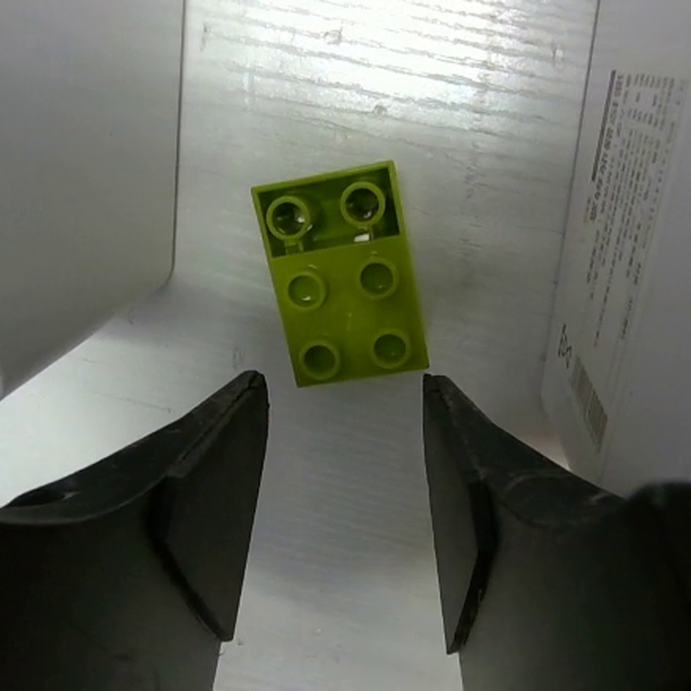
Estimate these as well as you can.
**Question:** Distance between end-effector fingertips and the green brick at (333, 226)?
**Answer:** It's 3.9 centimeters.

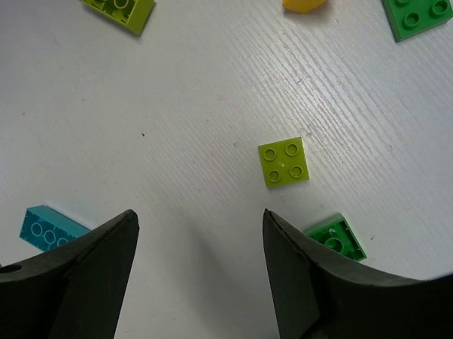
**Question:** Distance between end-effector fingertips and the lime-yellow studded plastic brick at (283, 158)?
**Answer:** It's 9.3 centimeters.

